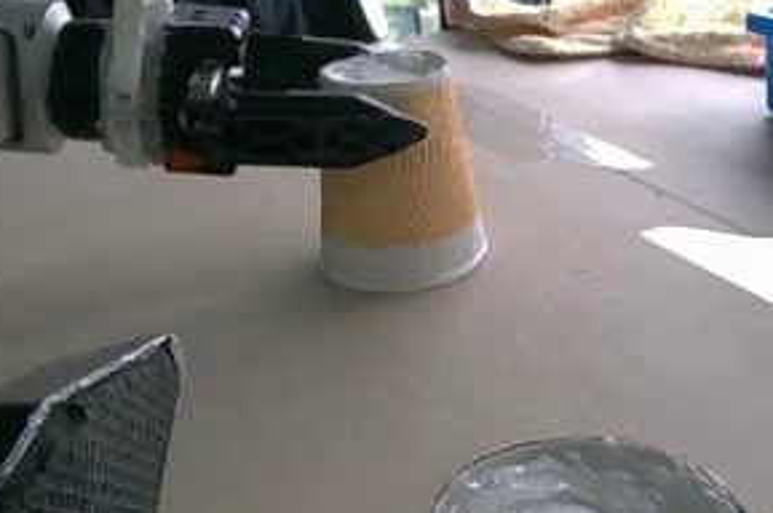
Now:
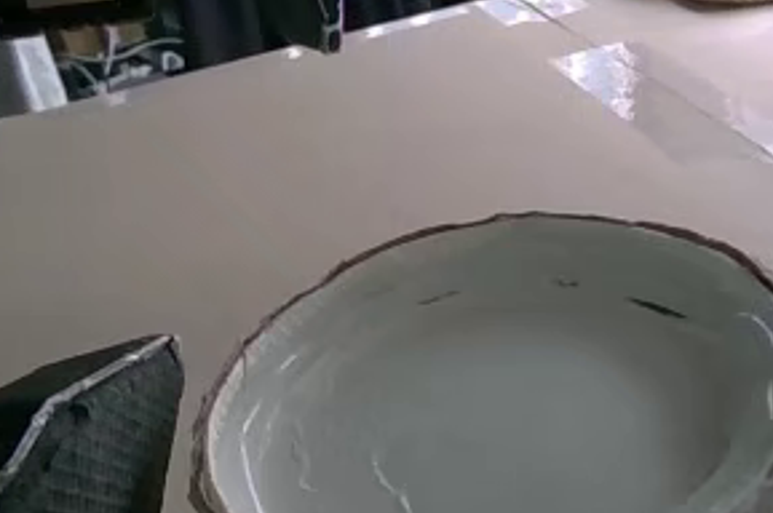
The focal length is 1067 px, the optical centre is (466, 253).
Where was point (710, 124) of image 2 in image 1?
[539, 138]
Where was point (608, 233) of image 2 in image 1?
moved
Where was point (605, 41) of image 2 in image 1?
hidden
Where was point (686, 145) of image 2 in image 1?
[519, 152]
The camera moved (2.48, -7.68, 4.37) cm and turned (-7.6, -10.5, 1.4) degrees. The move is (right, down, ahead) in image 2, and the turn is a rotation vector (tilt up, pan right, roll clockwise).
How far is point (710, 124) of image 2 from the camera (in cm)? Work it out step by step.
Match in image 1: (539, 138)
Lens distortion: small
With the camera's turn undone = (539, 138) rotated by (7.6, 10.5, -1.4) degrees = (740, -19)
Shift in y = -19 - 124 = -143 px
Pixels from centre = -19 - 253 = -272 px
Depth = (focal length · move down - pixels from centre · move ahead) / shift = (1067 · (-7.68) - (-272) · 4.37) / (-143) = (-8194.56 - (-1188.64)) / (-143) = -7005.92 / (-143) = 49.0 cm
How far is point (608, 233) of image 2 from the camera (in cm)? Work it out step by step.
Match in image 1: it moved, so can't triangulate
Depth by eye ≈ 10.5 cm
